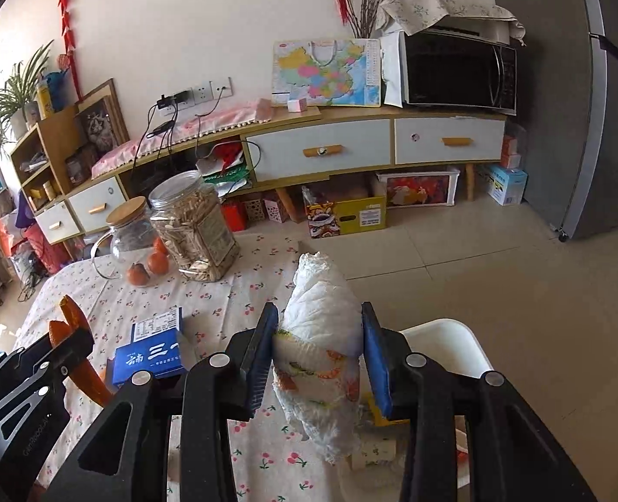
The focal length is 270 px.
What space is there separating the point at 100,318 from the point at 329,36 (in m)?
1.11

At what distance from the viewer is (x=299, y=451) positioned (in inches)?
7.72

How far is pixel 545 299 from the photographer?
553 millimetres

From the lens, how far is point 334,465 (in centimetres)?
18.3

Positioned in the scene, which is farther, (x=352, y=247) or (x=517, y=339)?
(x=352, y=247)

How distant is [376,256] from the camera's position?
83.2cm

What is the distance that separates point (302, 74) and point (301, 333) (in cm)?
101.7

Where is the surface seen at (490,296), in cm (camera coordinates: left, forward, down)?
(-51.4, 62.4, 13.4)

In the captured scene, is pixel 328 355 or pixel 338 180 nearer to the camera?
pixel 328 355

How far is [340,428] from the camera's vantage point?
3.46 inches

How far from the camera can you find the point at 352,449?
0.10 metres

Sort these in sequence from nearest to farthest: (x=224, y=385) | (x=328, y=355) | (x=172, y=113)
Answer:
(x=224, y=385)
(x=328, y=355)
(x=172, y=113)

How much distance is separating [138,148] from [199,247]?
0.74 meters

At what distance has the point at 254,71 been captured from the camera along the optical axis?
2.860 ft

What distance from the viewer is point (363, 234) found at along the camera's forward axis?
922 millimetres

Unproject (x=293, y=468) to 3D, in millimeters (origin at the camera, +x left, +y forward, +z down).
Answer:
(17, 183, 198)

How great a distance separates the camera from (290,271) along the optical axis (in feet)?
1.26

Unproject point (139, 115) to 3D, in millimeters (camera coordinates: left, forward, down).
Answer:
(785, 925, -614)

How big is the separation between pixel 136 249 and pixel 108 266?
7.27 inches

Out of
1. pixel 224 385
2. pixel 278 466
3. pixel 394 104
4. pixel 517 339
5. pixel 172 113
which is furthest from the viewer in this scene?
pixel 172 113

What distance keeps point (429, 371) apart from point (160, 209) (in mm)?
356
